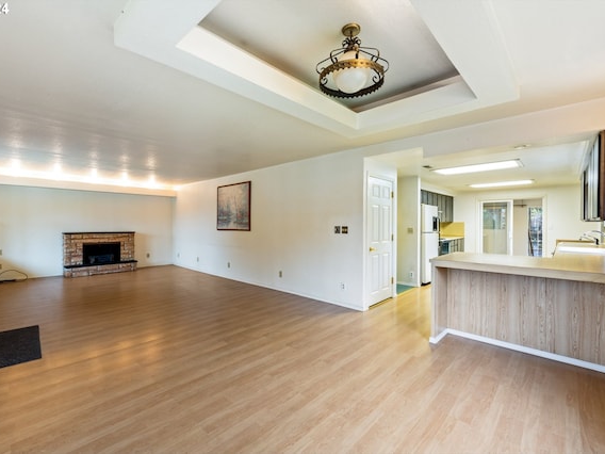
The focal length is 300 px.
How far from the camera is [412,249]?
599cm

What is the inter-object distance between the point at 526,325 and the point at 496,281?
1.57 feet

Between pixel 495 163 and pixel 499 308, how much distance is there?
2.42 meters

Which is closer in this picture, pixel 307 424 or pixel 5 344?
pixel 307 424

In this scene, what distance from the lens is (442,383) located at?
239 cm

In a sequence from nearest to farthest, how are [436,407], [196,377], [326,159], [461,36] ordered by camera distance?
[461,36], [436,407], [196,377], [326,159]

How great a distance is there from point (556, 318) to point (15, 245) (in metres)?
9.59

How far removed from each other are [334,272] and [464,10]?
3.64 m

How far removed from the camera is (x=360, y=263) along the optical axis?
4308 millimetres

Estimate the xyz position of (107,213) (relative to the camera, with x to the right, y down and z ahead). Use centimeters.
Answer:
(-519, -36, 786)

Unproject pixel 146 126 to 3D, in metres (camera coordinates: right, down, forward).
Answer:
(-1.75, -1.13, 3.32)

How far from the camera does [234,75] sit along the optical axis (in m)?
2.10

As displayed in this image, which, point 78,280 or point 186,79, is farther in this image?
point 78,280

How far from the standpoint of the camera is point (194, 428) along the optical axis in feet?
6.10

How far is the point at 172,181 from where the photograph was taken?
25.4 feet

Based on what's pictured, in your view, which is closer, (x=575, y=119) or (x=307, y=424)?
(x=307, y=424)

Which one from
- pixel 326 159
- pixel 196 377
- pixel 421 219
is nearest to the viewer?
pixel 196 377

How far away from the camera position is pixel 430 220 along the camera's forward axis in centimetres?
624

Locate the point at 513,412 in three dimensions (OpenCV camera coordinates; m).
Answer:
(1.43, 1.25, 2.01)

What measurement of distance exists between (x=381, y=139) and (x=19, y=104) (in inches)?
148

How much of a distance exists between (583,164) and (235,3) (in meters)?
4.90

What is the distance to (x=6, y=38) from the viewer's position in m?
1.76

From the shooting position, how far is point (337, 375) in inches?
98.8
